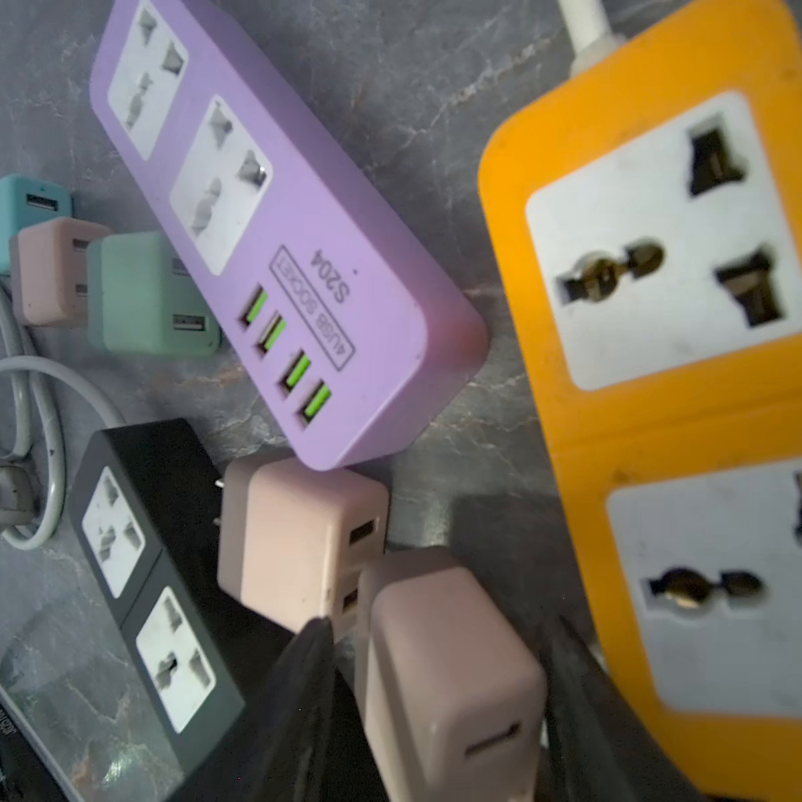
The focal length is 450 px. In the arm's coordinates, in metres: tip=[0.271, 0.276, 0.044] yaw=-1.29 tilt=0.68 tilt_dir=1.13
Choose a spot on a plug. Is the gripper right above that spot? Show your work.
Plug: at (47, 248)
Where the gripper would land: (430, 644)
Gap right in the picture ≈ -0.192 m
Gap up in the picture ≈ 0.102 m
Picture right, in the arm's axes = (cos(yaw), sin(yaw)) = (cos(-1.29), sin(-1.29)) = (0.277, -0.961)
Picture up, in the arm's axes = (-sin(yaw), cos(yaw)) = (0.961, 0.277)
Move = gap right * picture right + gap up * picture up = -0.192 * (0.277, -0.961) + 0.102 * (0.961, 0.277) = (0.045, 0.213) m
Goal = tip + move = (0.271, 0.276) + (0.045, 0.213) = (0.316, 0.489) m
Length of the move = sqrt(0.045^2 + 0.213^2) = 0.218 m
Lined up (within 0.02 m)? 0.218 >= 0.02, so no
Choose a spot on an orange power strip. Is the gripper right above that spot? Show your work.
Orange power strip: at (711, 410)
Where the gripper would land: (430, 644)
Gap right in the picture ≈ 0.049 m
Gap up in the picture ≈ 0.048 m
Picture right, in the arm's axes = (cos(yaw), sin(yaw)) = (cos(-1.29), sin(-1.29)) = (0.277, -0.961)
Picture up, in the arm's axes = (-sin(yaw), cos(yaw)) = (0.961, 0.277)
Move = gap right * picture right + gap up * picture up = 0.049 * (0.277, -0.961) + 0.048 * (0.961, 0.277) = (0.060, -0.034) m
Goal = tip + move = (0.271, 0.276) + (0.060, -0.034) = (0.331, 0.242) m
Length of the move = sqrt(0.060^2 + (-0.034)^2) = 0.069 m
Lined up (within 0.02 m)? 0.069 >= 0.02, so no
